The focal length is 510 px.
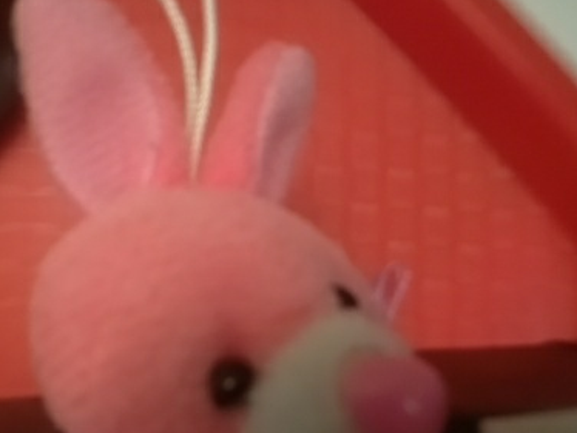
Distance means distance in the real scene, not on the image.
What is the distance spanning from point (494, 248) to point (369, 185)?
32 millimetres

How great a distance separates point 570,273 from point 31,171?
0.405ft

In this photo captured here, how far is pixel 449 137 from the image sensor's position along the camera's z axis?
0.393 ft

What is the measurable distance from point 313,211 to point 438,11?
0.160ft

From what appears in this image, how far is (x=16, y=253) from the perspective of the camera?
0.337ft

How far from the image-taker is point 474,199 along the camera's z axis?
11.9 cm

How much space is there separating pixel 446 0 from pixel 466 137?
1.21 inches

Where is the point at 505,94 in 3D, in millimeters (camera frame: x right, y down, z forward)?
(46, -26, 110)

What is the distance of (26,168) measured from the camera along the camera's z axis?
10.5 centimetres

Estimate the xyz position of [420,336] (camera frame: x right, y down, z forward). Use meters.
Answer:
(0.029, 0.026, 0.113)

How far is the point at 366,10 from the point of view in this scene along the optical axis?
11.9 cm

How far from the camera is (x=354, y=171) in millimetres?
116

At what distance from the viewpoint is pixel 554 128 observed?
107 mm

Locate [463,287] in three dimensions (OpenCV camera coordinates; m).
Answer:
(0.039, 0.016, 0.116)

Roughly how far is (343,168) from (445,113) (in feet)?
0.090

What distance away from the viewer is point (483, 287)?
0.116m

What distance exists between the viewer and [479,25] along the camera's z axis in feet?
0.345
